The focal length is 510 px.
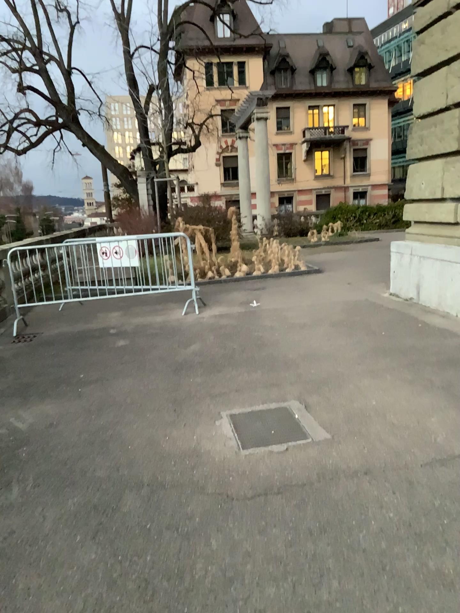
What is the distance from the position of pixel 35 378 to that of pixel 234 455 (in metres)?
2.59

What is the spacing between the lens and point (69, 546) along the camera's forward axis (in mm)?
2279

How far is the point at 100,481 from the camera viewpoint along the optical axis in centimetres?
282

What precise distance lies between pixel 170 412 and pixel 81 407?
75 cm

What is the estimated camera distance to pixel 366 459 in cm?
277

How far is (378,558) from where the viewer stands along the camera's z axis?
2.02 metres

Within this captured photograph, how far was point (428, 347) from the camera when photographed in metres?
4.62

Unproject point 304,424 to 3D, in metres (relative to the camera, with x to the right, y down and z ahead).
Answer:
(0.49, 0.80, 3.29)

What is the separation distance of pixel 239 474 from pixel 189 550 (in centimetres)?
65

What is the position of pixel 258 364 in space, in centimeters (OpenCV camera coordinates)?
(27, 58, 461)

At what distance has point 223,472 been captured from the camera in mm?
2793

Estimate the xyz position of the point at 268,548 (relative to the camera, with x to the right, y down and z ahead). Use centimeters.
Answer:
(17, 104, 213)

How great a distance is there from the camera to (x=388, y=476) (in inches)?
102

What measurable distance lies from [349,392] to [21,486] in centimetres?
226

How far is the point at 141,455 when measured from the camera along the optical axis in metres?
3.08

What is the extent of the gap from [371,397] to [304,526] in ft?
5.06

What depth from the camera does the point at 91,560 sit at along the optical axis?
7.11ft
